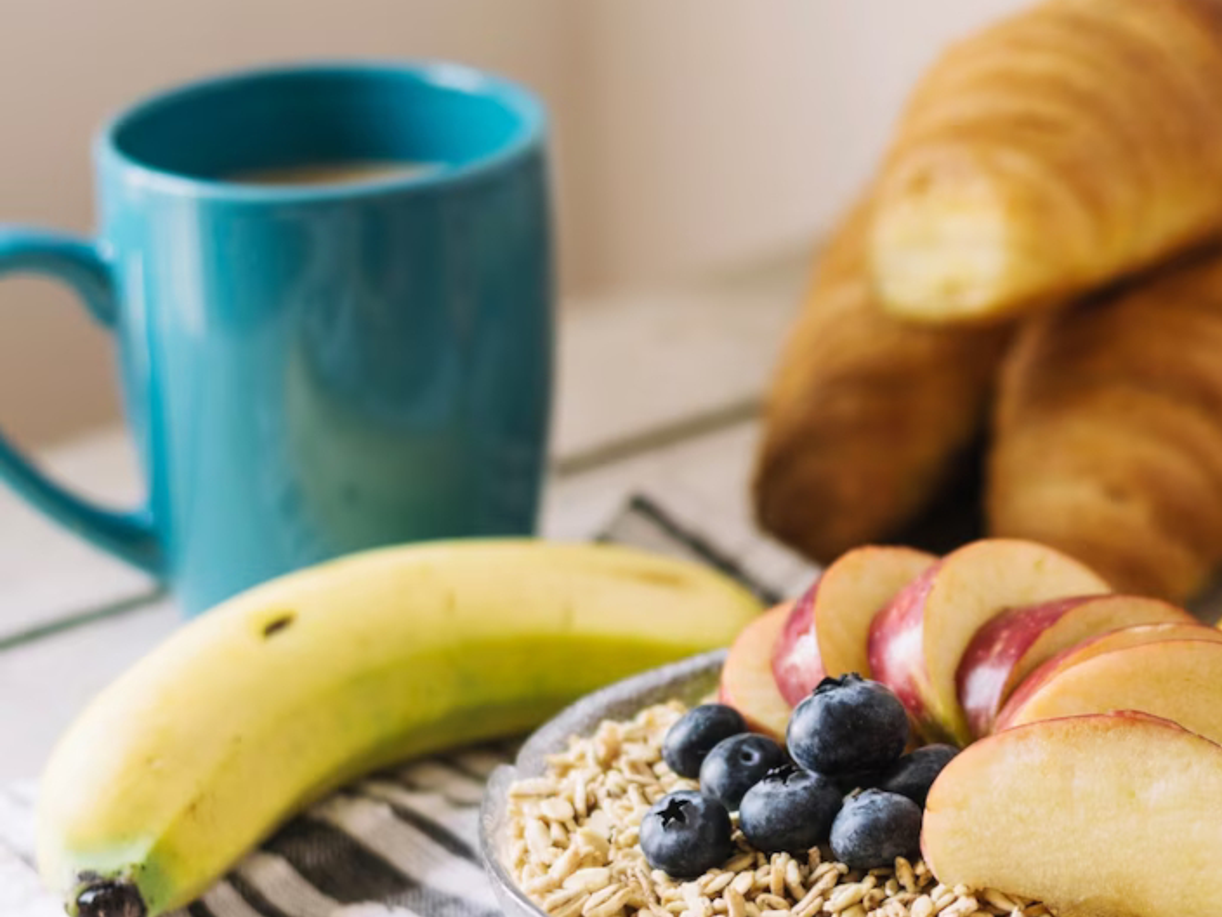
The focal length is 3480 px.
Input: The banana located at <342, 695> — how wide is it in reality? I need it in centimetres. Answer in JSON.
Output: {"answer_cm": 4.0}
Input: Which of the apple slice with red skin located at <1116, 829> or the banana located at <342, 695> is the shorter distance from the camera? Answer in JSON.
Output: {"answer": "apple slice with red skin"}
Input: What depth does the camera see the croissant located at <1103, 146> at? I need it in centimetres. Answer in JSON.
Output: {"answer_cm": 75.8}
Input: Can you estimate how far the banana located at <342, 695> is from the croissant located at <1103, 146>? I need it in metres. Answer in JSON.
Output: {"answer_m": 0.209}
